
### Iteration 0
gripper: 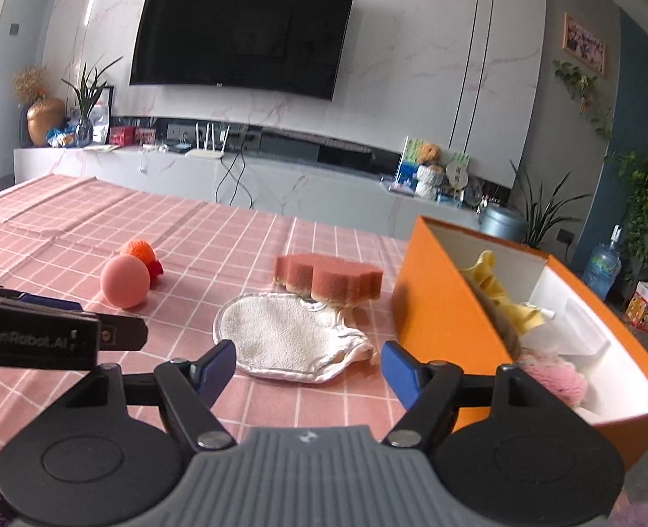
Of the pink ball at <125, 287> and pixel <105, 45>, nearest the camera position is the pink ball at <125, 287>.
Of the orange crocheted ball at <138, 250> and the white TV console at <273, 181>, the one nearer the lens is the orange crocheted ball.

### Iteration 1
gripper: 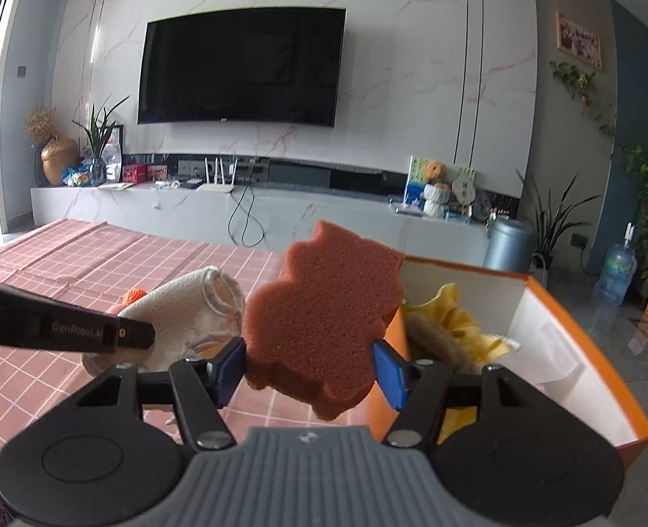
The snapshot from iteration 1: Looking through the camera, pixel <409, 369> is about 9.5 centimetres away.
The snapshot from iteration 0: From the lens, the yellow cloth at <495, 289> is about 31.8 centimetres away.
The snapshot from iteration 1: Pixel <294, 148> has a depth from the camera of 173.3 centimetres.
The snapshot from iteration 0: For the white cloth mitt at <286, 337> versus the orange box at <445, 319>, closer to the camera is the orange box.
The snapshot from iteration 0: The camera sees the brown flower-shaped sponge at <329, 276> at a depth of 31.6 centimetres.
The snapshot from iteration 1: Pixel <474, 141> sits 161.4 centimetres from the camera.
